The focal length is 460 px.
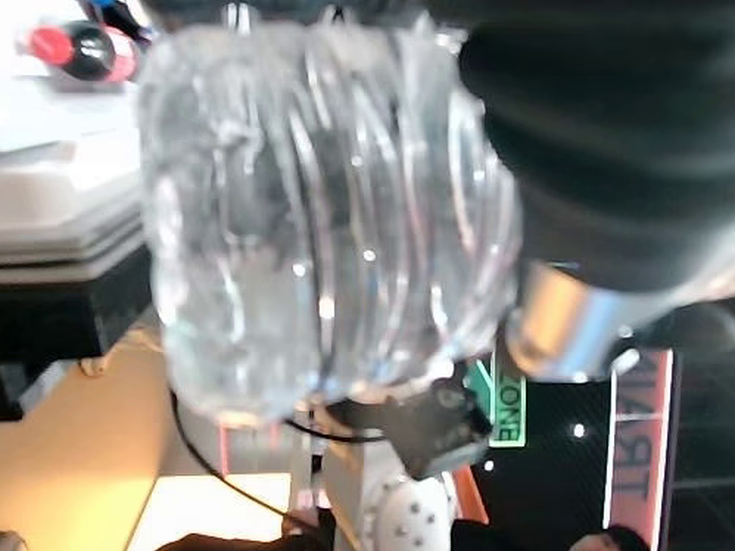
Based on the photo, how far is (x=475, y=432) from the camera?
0.734ft

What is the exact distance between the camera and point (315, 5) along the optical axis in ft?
0.277

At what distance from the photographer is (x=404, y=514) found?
0.287 m

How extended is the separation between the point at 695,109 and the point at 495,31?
0.027m

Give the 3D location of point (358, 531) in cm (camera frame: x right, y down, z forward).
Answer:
(-0.6, 15.8, 28.3)

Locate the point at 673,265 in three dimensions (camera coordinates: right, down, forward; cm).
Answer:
(5.7, -0.2, 8.8)

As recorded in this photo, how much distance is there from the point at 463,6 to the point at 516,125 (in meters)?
0.019

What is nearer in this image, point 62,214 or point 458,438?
point 62,214

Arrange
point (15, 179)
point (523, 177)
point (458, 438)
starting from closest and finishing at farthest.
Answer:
point (523, 177)
point (15, 179)
point (458, 438)

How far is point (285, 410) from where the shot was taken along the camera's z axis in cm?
12.9

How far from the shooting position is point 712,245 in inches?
3.16

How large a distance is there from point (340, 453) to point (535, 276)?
199 mm

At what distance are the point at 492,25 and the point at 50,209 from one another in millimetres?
144

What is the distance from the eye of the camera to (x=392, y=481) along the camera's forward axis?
27.5 cm

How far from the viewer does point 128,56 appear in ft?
1.423

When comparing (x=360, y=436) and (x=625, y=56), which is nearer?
(x=625, y=56)

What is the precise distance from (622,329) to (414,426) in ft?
0.389

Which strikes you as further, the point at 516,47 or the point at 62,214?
the point at 62,214

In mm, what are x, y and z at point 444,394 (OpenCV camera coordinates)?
(38, 59, 229)

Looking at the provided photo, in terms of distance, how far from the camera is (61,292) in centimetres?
13.4

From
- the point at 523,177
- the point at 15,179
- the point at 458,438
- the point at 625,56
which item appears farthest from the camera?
the point at 458,438

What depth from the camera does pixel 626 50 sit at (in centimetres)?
5.6

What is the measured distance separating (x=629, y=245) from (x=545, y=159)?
24mm
